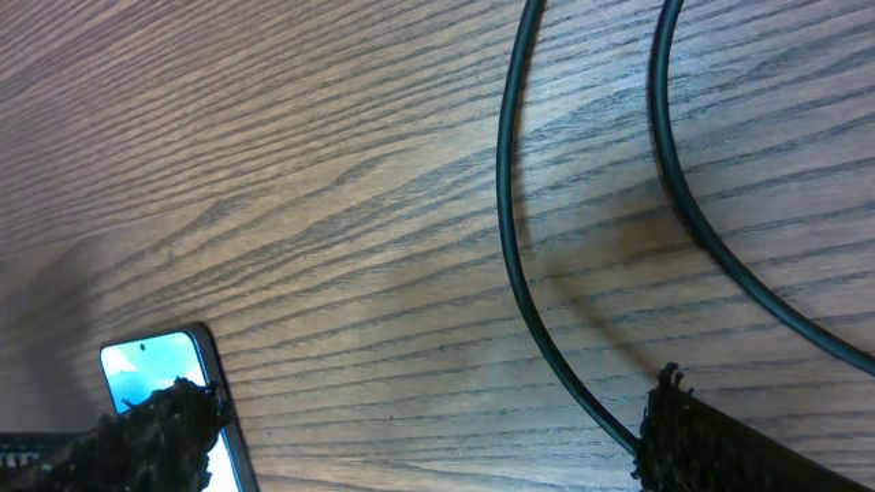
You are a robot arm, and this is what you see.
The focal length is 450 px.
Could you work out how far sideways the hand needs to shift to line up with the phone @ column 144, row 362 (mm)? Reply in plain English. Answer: Centering the tool tip on the phone @ column 144, row 362 calls for a sideways translation of 141 millimetres left.
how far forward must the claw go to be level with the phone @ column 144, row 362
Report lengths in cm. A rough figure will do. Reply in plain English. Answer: Looking down the gripper's axis, the fingertips are behind the phone @ column 144, row 362 by 10 centimetres.
